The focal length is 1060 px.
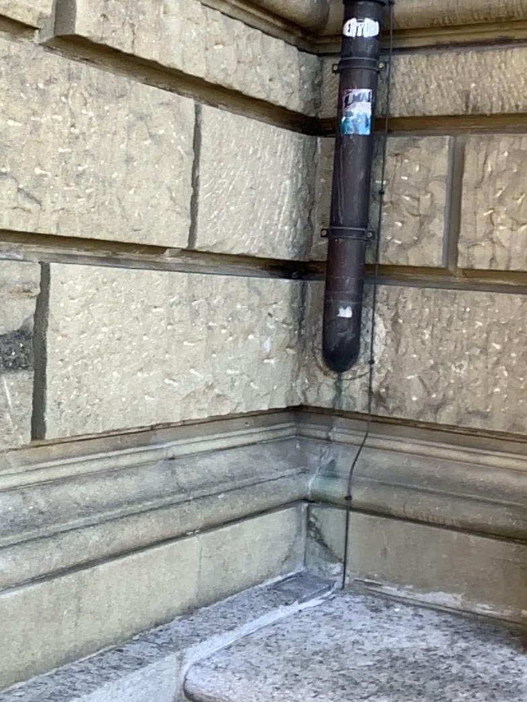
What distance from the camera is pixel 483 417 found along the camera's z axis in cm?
341

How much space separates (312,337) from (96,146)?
4.05 ft

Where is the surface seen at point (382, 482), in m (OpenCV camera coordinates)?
(0.39, 0.43, 3.53)

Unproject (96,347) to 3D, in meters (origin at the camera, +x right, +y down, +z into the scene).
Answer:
(-0.44, -0.01, 2.84)

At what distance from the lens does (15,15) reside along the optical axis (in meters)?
2.45

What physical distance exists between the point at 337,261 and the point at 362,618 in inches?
45.5

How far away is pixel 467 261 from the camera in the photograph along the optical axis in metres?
3.41

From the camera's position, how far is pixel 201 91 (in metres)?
3.12

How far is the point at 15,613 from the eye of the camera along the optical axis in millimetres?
2515

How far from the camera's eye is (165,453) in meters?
3.17

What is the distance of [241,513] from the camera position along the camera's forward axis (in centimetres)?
333

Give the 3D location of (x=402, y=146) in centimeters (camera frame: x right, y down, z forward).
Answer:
(47, -69, 354)

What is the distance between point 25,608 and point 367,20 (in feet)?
7.25

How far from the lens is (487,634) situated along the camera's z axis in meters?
3.12

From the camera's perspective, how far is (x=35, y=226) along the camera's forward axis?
254 cm

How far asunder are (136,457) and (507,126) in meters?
1.55
